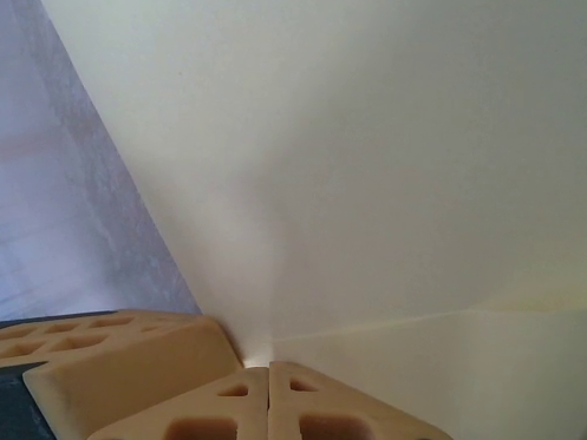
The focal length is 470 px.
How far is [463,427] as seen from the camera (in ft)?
0.198

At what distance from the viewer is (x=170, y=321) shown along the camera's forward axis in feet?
0.335

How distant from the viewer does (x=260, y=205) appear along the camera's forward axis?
7.7cm

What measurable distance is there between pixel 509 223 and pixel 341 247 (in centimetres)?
2.4

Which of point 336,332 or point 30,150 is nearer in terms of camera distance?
point 336,332

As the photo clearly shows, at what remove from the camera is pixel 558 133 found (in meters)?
0.042

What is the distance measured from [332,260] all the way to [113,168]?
0.080m

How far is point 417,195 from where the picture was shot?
0.054 metres

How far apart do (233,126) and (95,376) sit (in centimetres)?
5.0

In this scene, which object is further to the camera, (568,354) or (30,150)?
(30,150)

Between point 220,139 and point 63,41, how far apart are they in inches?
2.82

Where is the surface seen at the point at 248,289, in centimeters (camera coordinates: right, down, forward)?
(-0.9, 1.3, 8.9)

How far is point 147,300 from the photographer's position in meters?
0.143

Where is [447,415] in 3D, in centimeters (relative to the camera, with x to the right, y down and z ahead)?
(2.0, 2.6, 6.2)

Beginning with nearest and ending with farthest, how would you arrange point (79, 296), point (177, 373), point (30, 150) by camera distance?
point (177, 373) < point (30, 150) < point (79, 296)

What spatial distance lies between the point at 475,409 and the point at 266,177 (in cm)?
4.3

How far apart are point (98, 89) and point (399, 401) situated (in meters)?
0.096

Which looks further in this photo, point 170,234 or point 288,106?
point 170,234

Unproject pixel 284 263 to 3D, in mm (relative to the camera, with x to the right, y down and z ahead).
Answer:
(-2, 7, 78)

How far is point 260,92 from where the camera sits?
0.067 m

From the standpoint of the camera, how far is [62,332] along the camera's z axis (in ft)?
0.331

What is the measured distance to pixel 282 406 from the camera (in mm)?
73

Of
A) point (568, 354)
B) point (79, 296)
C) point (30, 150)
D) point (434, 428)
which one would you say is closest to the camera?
point (568, 354)
